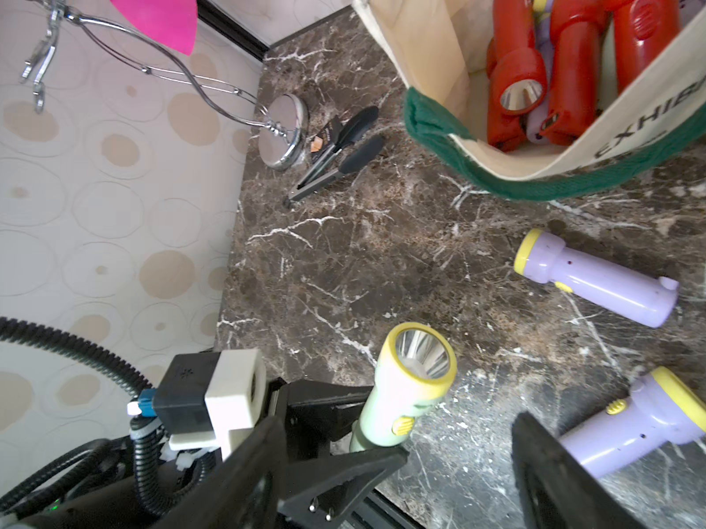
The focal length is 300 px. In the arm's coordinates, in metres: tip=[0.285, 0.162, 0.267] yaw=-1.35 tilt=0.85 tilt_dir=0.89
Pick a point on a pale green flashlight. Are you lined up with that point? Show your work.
Pale green flashlight: pixel (411, 380)
Where the gripper would land, going straight down: (545, 353)
Offset right in the image ~ -0.032 m
Offset up in the image ~ 0.002 m
Image right, in the arm's axes = (cos(yaw), sin(yaw)) = (cos(-1.35), sin(-1.35)) = (0.219, -0.976)
Image up, in the arm's axes = (-sin(yaw), cos(yaw)) = (0.976, 0.219)
Move = offset right * image right + offset up * image up = -0.032 * (0.219, -0.976) + 0.002 * (0.976, 0.219) = (-0.005, 0.032) m
New position = tip + move = (0.285, 0.162) + (-0.005, 0.032) = (0.280, 0.194) m
Distance to move = sqrt((-0.005)**2 + 0.032**2) = 0.032 m
Lined up (within 0.02 m)? 0.032 >= 0.02, so no
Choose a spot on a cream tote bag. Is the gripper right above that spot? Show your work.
Cream tote bag: pixel (433, 54)
Where the gripper would land, going straight down: (545, 353)
Offset right in the image ~ -0.048 m
Offset up in the image ~ 0.242 m
Image right, in the arm's axes = (cos(yaw), sin(yaw)) = (cos(-1.35), sin(-1.35)) = (0.219, -0.976)
Image up, in the arm's axes = (-sin(yaw), cos(yaw)) = (0.976, 0.219)
Move = offset right * image right + offset up * image up = -0.048 * (0.219, -0.976) + 0.242 * (0.976, 0.219) = (0.226, 0.100) m
New position = tip + move = (0.285, 0.162) + (0.226, 0.100) = (0.511, 0.262) m
Distance to move = sqrt(0.226**2 + 0.100**2) = 0.247 m
Lined up (within 0.02 m)? 0.247 >= 0.02, so no
